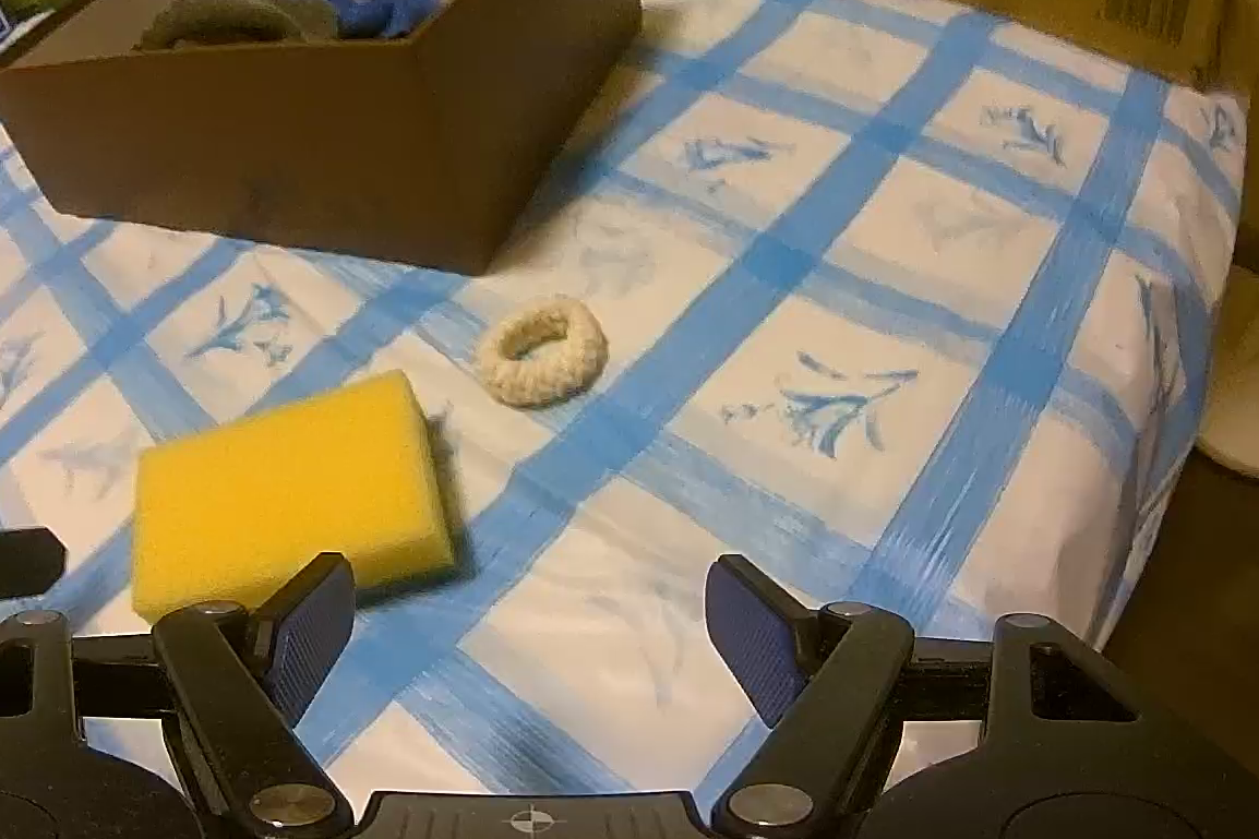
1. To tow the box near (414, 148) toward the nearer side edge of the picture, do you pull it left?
Yes.
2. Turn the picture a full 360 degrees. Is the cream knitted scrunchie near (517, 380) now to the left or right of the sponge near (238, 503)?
Right.
